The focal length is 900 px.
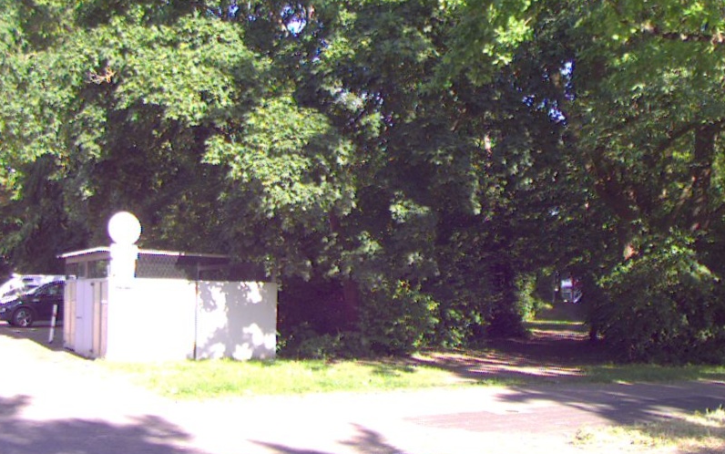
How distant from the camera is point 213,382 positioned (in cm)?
1213

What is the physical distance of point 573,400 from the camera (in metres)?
12.3

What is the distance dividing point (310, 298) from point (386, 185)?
6205 mm

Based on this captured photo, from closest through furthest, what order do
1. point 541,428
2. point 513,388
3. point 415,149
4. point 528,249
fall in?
point 541,428
point 513,388
point 415,149
point 528,249

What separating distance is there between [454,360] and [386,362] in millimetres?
2125

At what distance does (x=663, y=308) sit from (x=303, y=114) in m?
10.8

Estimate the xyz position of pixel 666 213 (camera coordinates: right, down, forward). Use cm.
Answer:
(817, -30, 2506)

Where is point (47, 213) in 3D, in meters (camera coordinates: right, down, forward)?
(-16.62, -0.68, 46.38)

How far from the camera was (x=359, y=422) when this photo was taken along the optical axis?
9847 millimetres

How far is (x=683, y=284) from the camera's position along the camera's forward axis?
72.8ft

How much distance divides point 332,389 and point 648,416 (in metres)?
4.16

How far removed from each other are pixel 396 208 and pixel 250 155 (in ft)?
10.7

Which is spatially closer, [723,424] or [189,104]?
[723,424]

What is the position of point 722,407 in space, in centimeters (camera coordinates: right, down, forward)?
(452, 219, 1152)

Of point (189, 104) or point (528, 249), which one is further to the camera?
point (528, 249)

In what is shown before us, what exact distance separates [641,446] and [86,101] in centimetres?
1346

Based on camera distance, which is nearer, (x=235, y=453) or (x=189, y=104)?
(x=235, y=453)

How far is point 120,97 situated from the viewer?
56.5ft

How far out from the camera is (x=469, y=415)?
10.8 metres

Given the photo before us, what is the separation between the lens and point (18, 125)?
3097cm

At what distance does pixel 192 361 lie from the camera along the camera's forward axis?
14.5m

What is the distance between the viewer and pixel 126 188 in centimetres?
2109

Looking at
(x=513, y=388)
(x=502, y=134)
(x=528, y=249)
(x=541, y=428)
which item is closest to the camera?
(x=541, y=428)
